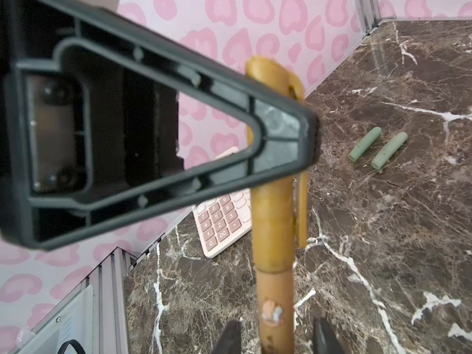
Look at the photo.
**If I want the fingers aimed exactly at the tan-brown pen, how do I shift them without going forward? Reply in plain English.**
Slide 0.5 centimeters left and 4.3 centimeters up.

